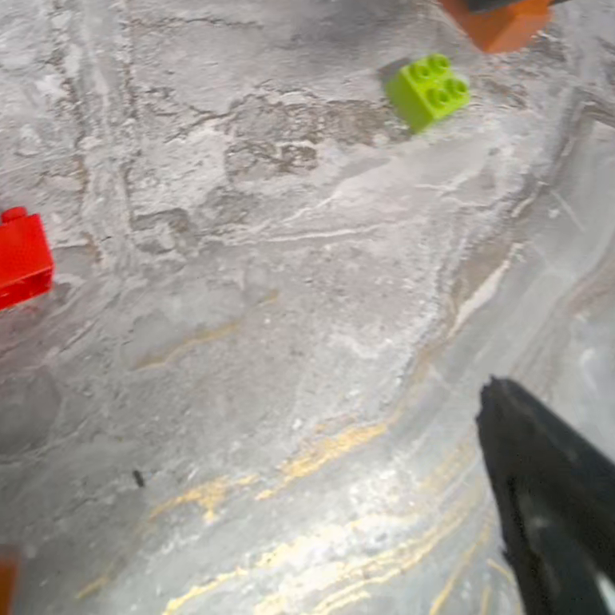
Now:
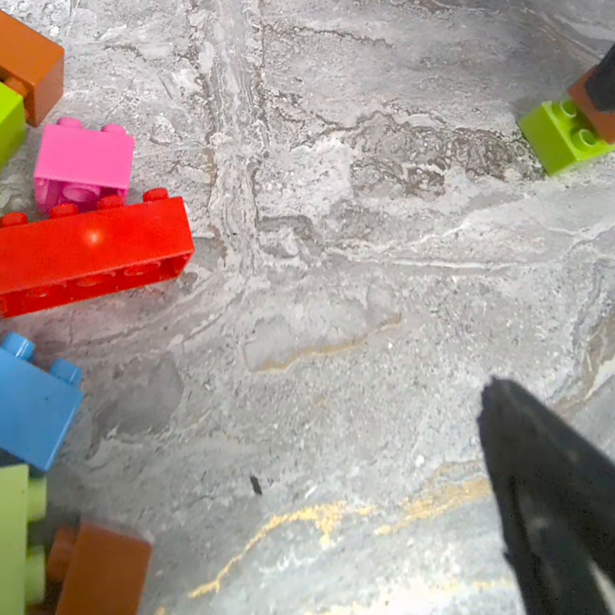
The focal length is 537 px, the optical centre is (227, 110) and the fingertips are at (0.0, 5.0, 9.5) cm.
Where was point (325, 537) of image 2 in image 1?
[209, 513]
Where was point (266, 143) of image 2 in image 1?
[138, 141]
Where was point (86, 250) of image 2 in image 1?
out of view
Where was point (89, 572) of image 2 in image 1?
out of view
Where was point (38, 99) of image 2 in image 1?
out of view
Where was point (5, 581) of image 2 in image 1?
out of view
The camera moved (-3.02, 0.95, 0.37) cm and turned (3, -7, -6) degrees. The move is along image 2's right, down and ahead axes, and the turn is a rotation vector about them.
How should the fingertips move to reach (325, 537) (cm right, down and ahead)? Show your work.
Same point in image 1: (209, 513)
Lens distortion: small
Without the rotation = (209, 513) rotated by (-3, 7, 6) degrees = (230, 557)
Disparity in x = 230 - 325 = -95 px
Pixels from centre = 230 - 227 = 3 px
Depth = (focal length · move right - pixels from centre · move ahead) / disparity = (537 · (-3.02) - 3 · 0.37) / (-95) = (-1621.74 - 1.11) / (-95) = -1622.85 / (-95) = 17.1 cm
Right of the camera ≈ 3.1 cm
Down from the camera ≈ 12.8 cm
From the fingertips = (right, down, depth) - fingertips = (3.1, 12.8, 17.1) - (0.0, 5.0, 9.5) = (3.1, 7.8, 7.6) cm
Is that point where the fingertips would close? no
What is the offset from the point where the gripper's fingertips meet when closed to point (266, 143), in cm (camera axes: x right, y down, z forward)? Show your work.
Same point in image 1: (138, 141)
Lens distortion: small
Without the rotation = (138, 141) rotated by (-3, 7, 6) degrees = (200, 163)
Disparity in x = 200 - 266 = -66 px
Pixels from centre = 200 - 227 = -27 px
Depth = (focal length · move right - pixels from centre · move ahead) / disparity = (537 · (-3.02) - (-27) · 0.37) / (-66) = (-1621.74 - (-9.99)) / (-66) = -1611.75 / (-66) = 24.4 cm
Right of the camera = (x - centre x) · depth / focal length = (266 - 227) · 24.4 / 537 = 1.8 cm
Down from the camera = (y - centre y) · depth / focal length = (143 - 110) · 24.4 / 537 = 1.5 cm
From the fingertips = (right, down, depth) - fingertips = (1.8, 1.5, 24.4) - (0.0, 5.0, 9.5) = (1.8, -3.5, 14.9) cm
Is that point where the fingertips would close? no
